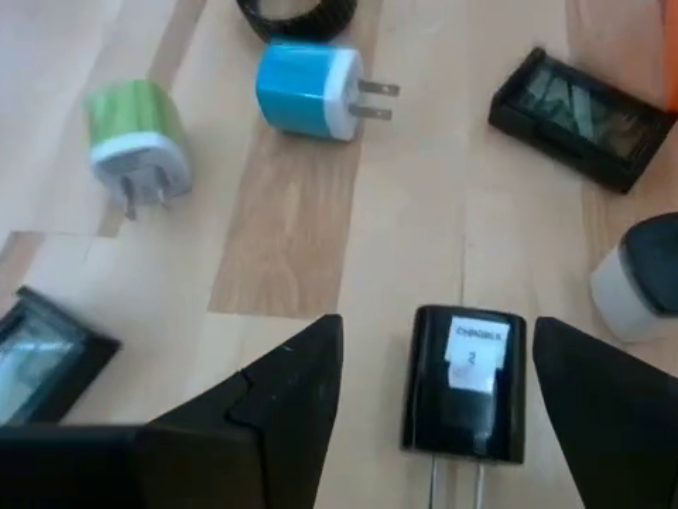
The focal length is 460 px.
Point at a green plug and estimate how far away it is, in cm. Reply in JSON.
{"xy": [137, 136], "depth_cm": 15.8}
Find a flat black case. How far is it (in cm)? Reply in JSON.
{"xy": [579, 118], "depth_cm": 17.4}
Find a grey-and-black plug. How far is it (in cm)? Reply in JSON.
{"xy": [664, 275], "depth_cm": 12.3}
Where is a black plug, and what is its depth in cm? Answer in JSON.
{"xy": [466, 383], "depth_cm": 12.0}
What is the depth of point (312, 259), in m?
0.169
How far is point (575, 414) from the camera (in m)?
0.086
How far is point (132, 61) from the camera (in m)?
0.215
